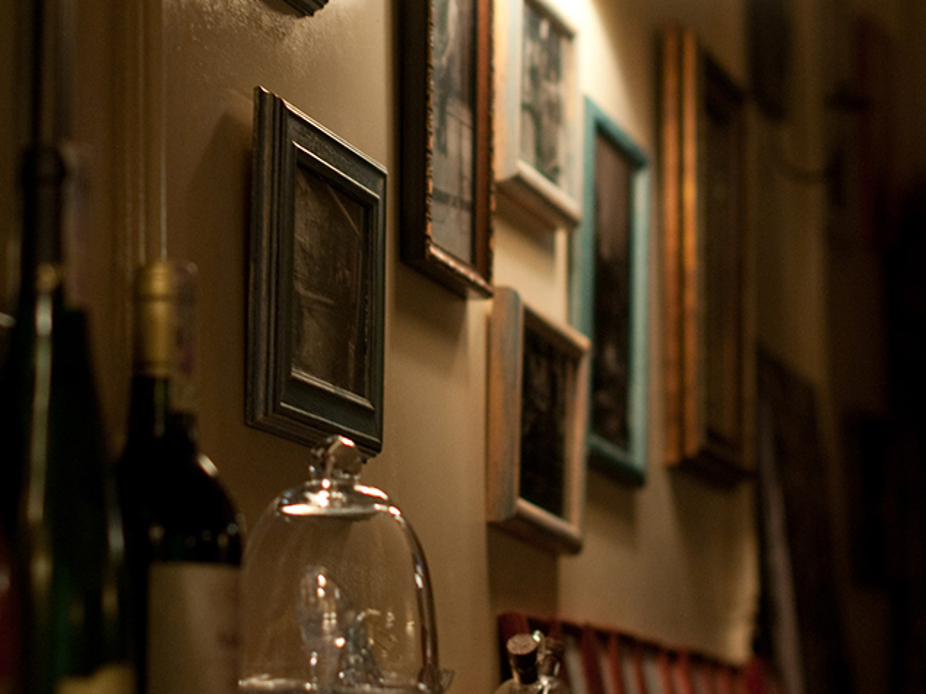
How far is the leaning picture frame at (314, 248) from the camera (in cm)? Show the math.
Edges: (311, 119), (307, 445)
Real span ~ 32.6 cm
Span in pixels = sqrt((311 - 307)**2 + (445 - 119)**2) = 326 px
Focal length ~ 2210 px
Distance from the camera = focal length * real span / span in pixels = 2210 * 32.6 / 326 = 221.0 cm
